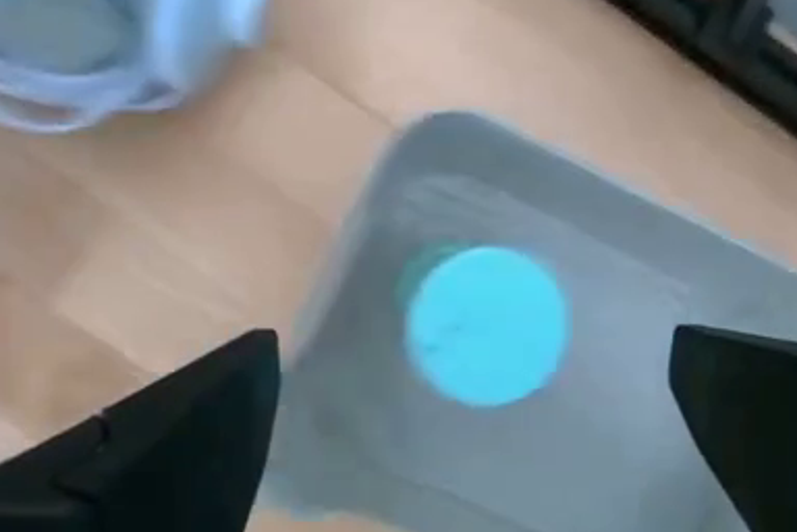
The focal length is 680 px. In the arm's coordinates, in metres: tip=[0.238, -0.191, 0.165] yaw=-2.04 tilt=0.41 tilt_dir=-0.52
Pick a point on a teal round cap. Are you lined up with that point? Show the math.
Teal round cap: pixel (486, 325)
Spot straight below the gripper: (453, 326)
Offset right in the image ≈ 0.009 m
Offset up in the image ≈ 0.000 m
Image right, in the arm's axes = (cos(yaw), sin(yaw)) = (cos(-2.04), sin(-2.04)) = (-0.452, -0.892)
Image up, in the arm's axes = (-sin(yaw), cos(yaw)) = (0.892, -0.452)
Move = offset right × image right + offset up × image up = 0.009 × (-0.452, -0.892) + 0.000 × (0.892, -0.452) = (-0.004, -0.008) m
New position = tip + move = (0.238, -0.191) + (-0.004, -0.008) = (0.234, -0.199) m
Length of the move = √((-0.004)² + (-0.008)²) = 0.009 m
Lined up (within 0.02 m)? 0.009 < 0.02, so yes
